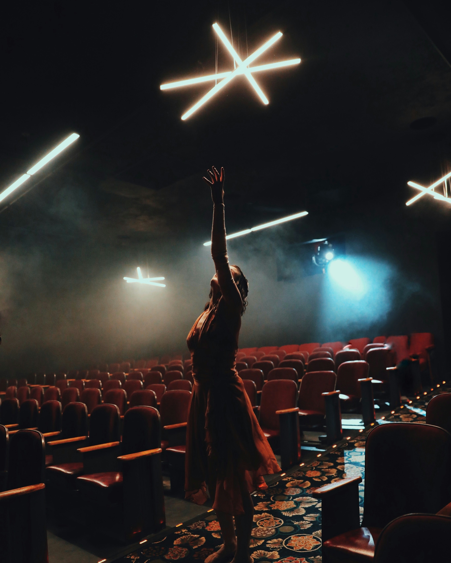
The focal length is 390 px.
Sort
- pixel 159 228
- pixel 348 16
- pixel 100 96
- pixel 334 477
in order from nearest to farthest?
pixel 334 477, pixel 348 16, pixel 100 96, pixel 159 228

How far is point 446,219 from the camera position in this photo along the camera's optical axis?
8.28 m

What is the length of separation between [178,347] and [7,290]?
563 centimetres

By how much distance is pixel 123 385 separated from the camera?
21.1ft

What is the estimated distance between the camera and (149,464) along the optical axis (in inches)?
97.7

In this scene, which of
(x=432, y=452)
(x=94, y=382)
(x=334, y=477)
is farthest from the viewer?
(x=94, y=382)

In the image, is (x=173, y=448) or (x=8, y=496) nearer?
(x=8, y=496)

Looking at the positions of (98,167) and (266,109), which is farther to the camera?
(98,167)

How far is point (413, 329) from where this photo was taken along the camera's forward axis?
8688 millimetres

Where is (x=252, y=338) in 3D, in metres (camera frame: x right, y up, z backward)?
(0.82, -1.73, -11.88)

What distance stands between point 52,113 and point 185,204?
14.3 ft

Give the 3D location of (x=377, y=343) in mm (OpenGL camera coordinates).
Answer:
(3060, -1249, -7801)

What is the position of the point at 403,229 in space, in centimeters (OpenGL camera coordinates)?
(413, 122, -902)

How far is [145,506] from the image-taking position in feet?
7.86

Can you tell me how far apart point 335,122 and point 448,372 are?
567cm

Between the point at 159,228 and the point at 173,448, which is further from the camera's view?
the point at 159,228

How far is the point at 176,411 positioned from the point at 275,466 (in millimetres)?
2081

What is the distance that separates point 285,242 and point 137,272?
200 inches

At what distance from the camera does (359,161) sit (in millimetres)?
7602

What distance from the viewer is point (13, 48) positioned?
4.22 metres

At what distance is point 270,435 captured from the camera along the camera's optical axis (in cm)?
335

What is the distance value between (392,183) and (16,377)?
10.8 m

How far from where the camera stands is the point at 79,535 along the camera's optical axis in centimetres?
254
